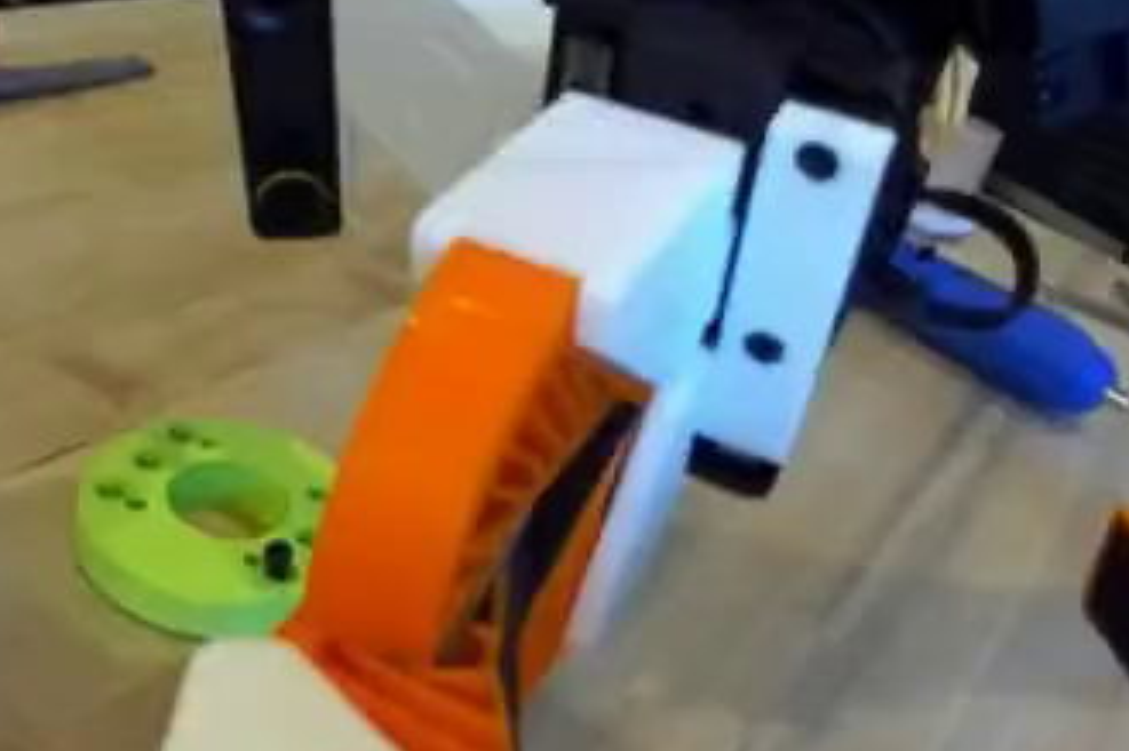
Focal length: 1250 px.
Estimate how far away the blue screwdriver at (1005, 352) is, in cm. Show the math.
Actual span ≈ 4.3 cm
Opposite edges: (988, 381), (1032, 307)
Span in the image = √((1032 − 988)² + (381 − 307)²) = 86 px
Depth = focal length × actual span ÷ span in the image = 1250 × 4.3 ÷ 86 = 62.5 cm
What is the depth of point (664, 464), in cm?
22.8
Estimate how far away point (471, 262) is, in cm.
16.7
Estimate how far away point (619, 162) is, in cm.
18.8
